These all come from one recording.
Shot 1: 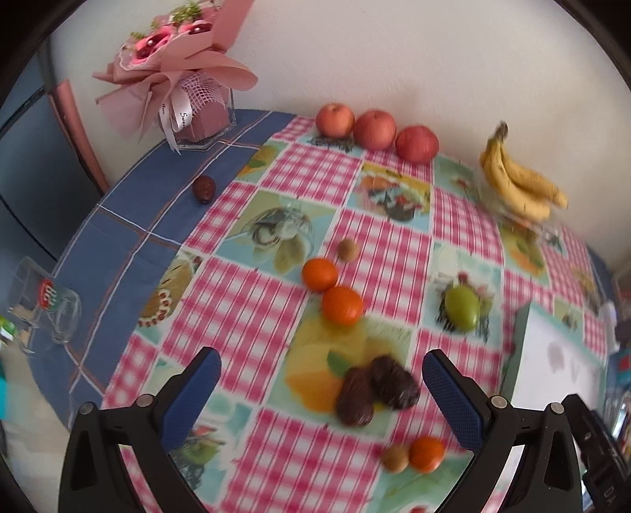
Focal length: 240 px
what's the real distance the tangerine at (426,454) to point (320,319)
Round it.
Measured in 3D, the distance from the tangerine at (426,454) to point (320,319) is 0.17 m.
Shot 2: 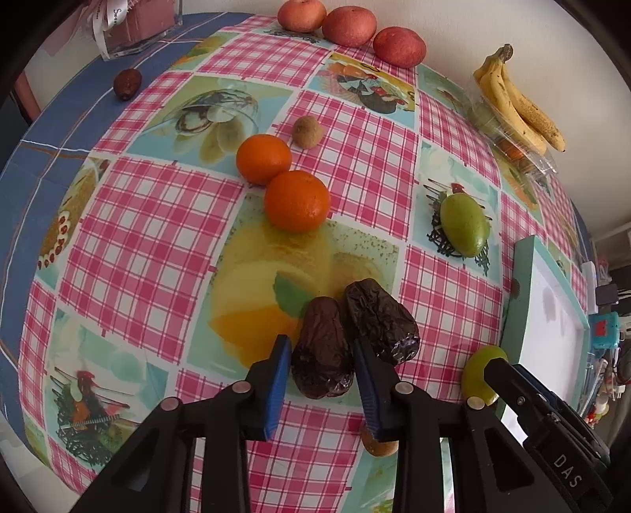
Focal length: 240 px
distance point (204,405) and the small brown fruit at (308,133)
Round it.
Straight-line distance, point (204,405) to the small brown fruit at (308,133): 0.17 m.
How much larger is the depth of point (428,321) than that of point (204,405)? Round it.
The extra depth of point (428,321) over point (204,405) is 0.09 m.
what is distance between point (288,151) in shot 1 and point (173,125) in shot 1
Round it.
Point (288,151) in shot 1 and point (173,125) in shot 1 are 0.19 m apart.
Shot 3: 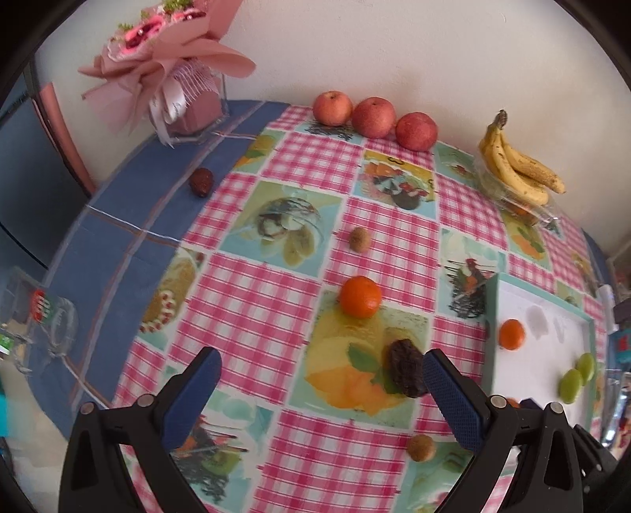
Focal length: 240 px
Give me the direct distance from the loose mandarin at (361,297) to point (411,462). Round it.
The vector from the loose mandarin at (361,297) to point (411,462) has a length of 0.17 m.
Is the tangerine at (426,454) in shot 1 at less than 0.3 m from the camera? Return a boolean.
True
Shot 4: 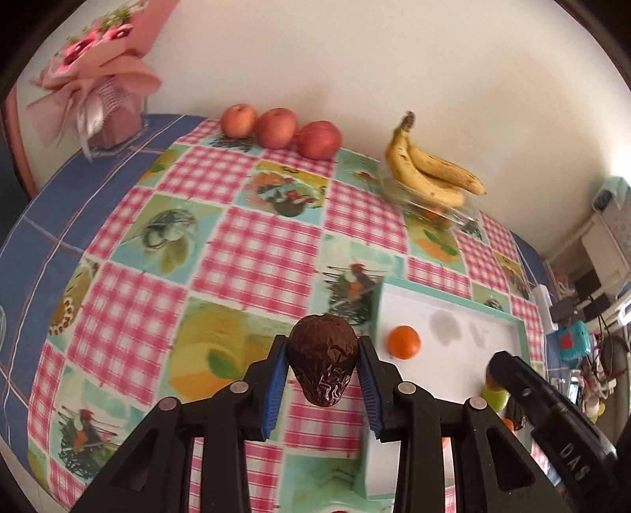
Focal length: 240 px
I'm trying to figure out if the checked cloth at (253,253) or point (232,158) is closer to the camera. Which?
Comparing the checked cloth at (253,253) and point (232,158), the smaller distance from the camera belongs to the checked cloth at (253,253).
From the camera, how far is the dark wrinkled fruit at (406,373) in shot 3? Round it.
In camera coordinates, the dark wrinkled fruit at (406,373) in shot 3 has a depth of 0.18 m.
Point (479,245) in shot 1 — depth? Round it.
From where the picture was taken, point (479,245) in shot 1 is about 0.29 m away.
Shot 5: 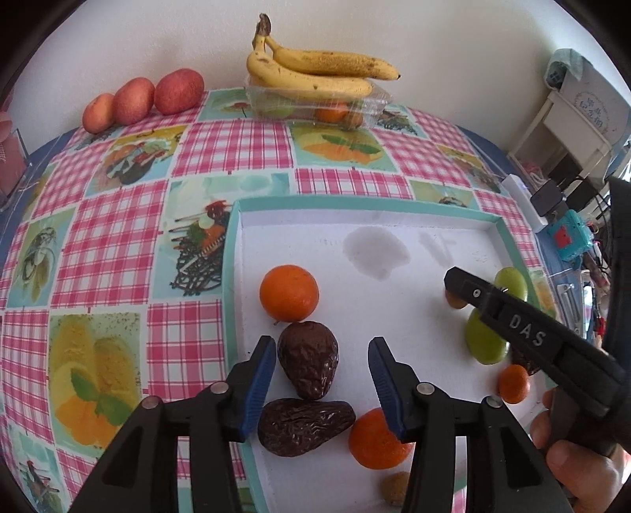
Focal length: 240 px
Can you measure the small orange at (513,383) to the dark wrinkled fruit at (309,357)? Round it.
The distance separating the small orange at (513,383) and the dark wrinkled fruit at (309,357) is roughly 0.18 m.
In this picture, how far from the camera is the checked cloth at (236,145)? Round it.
The estimated depth of the checked cloth at (236,145) from the camera is 0.22 m.
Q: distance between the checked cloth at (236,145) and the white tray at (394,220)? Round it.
Measured in 3D, the distance from the checked cloth at (236,145) to the white tray at (394,220) is 0.18 m.
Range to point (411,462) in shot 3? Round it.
Along the camera's viewing axis, point (411,462) in shot 3 is 0.16 m out.
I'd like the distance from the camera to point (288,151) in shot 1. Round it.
As far as I can tell, point (288,151) in shot 1 is 0.36 m from the camera.
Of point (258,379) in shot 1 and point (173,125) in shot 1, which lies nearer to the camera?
Point (258,379) in shot 1 and point (173,125) in shot 1 differ in depth, and the closer of them is point (258,379) in shot 1.
